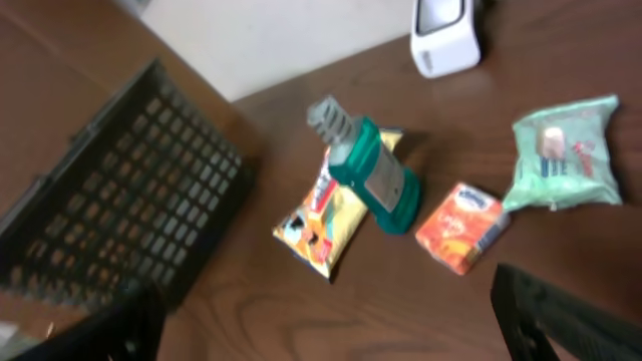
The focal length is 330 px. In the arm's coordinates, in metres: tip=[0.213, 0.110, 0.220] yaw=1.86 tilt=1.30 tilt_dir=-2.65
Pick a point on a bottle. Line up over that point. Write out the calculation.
Bottle: at (376, 176)
Going straight down, the gripper lands: below the picture
Error right in the picture ≈ -0.031 m
Error up in the picture ≈ 0.190 m
Picture right, in the arm's axes = (cos(yaw), sin(yaw)) = (cos(1.86), sin(1.86)) = (-0.285, 0.958)
Picture up, in the arm's axes = (-sin(yaw), cos(yaw)) = (-0.958, -0.285)
Move = error right × picture right + error up × picture up = -0.031 × (-0.285, 0.958) + 0.190 × (-0.958, -0.285) = (-0.173, -0.084) m
Goal = tip + move = (0.213, 0.110) + (-0.173, -0.084) = (0.040, 0.026) m
Distance to move = √((-0.173)² + (-0.084)²) = 0.192 m
Lined up before moving (within 0.02 m)? 0.192 ≥ 0.02, so no
